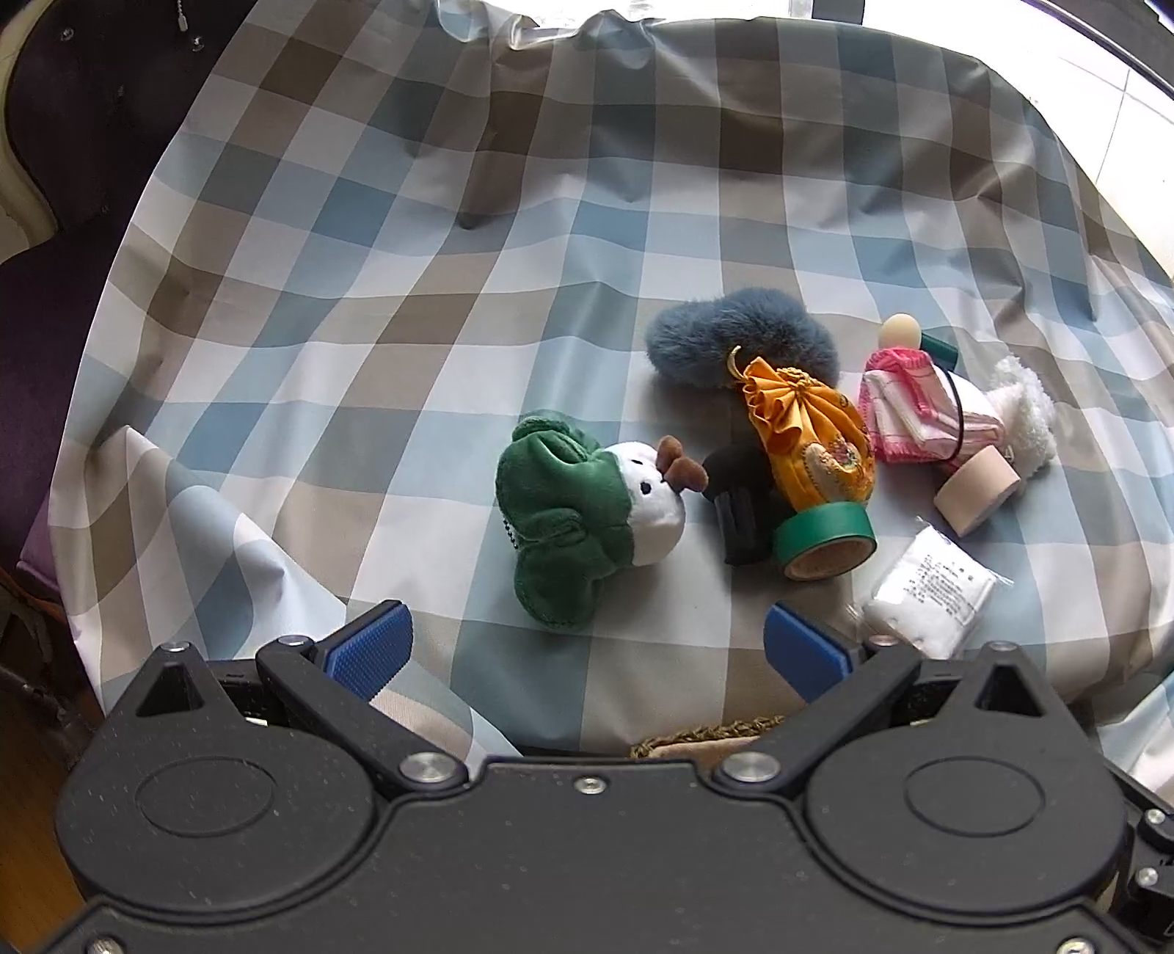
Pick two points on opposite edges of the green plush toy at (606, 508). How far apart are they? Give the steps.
Real size: about 7.4 cm
Endpoints: (506, 529), (679, 493)
Apparent size = sqrt((679 - 506)^2 + (529 - 493)^2) = 177 px
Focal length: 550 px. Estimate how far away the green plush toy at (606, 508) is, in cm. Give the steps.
Distance = focal length * real size / apparent size = 550 * 7.4 / 177 = 23.0 cm
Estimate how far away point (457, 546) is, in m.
0.271
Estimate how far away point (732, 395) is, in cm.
32.1
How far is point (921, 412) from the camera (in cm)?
24.6
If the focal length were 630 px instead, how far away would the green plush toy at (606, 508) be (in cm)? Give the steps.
Distance = focal length * real size / apparent size = 630 * 7.4 / 177 = 26.3 cm
